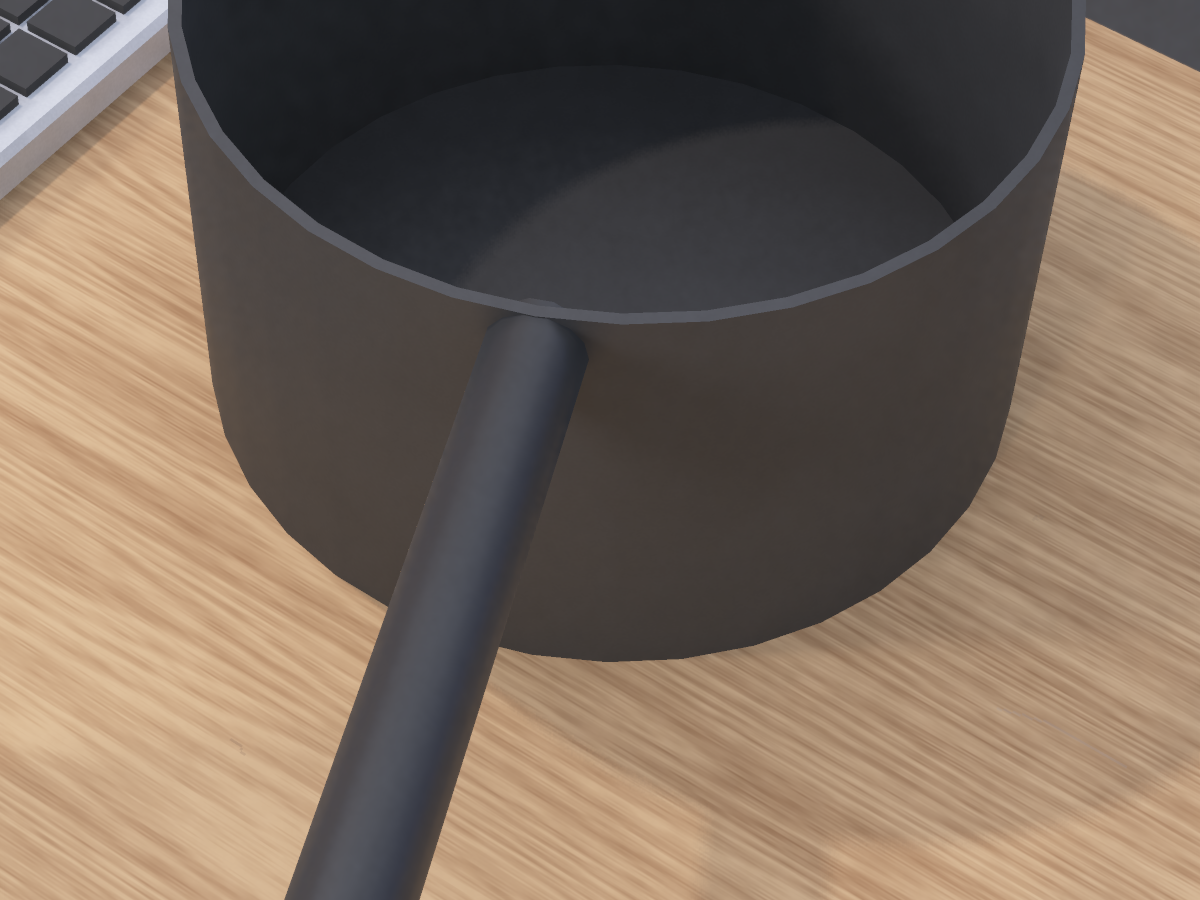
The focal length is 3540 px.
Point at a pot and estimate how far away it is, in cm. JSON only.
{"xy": [666, 415], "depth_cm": 73.0}
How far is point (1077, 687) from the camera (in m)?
0.80
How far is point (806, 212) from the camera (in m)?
0.88
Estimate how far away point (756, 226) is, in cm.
88.0
